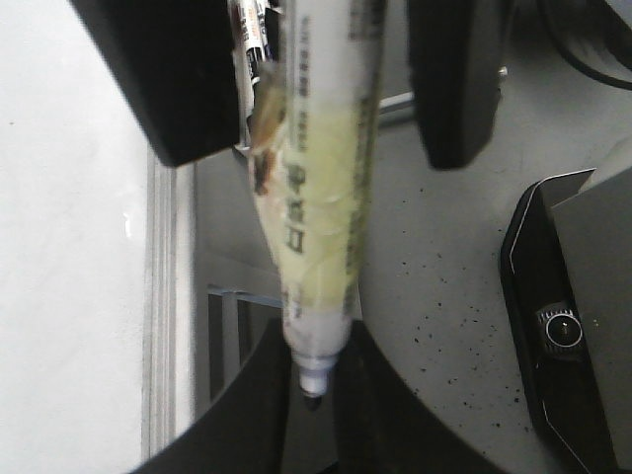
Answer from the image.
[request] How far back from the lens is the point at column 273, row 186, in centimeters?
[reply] I'd estimate 9.3 cm.
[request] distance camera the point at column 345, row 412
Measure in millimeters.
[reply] It's roughly 94 mm from the lens.
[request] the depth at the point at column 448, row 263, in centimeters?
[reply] The point at column 448, row 263 sits about 101.5 cm away.
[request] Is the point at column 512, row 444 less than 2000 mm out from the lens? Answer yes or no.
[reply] yes
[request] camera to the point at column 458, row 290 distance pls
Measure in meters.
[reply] Its depth is about 0.994 m.
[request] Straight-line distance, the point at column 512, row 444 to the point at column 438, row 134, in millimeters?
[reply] Close to 999 mm.
